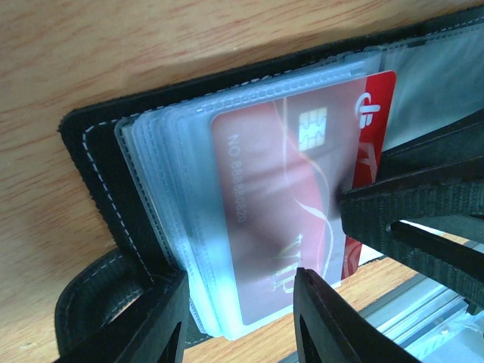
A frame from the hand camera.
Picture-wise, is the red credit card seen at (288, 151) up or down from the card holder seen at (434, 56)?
Down
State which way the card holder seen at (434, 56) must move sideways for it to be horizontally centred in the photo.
Left
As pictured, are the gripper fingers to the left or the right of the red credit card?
Left
